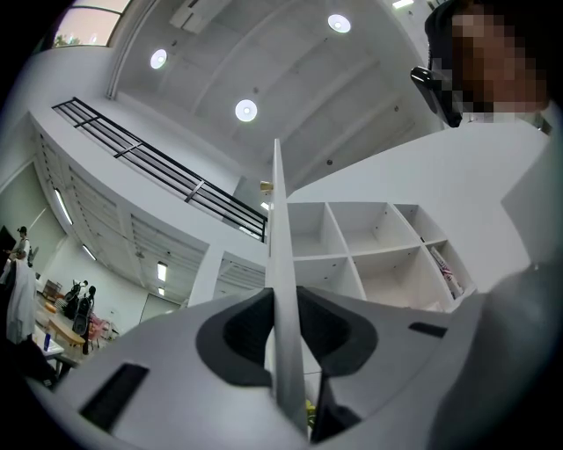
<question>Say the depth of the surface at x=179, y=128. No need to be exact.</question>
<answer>~97 in</answer>
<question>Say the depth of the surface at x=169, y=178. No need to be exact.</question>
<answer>~70 in</answer>
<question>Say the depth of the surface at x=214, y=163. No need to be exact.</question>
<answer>~121 in</answer>
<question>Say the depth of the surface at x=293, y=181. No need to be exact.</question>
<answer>~185 in</answer>
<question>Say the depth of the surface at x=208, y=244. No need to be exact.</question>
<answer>~64 in</answer>
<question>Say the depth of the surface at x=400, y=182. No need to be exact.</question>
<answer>~36 in</answer>
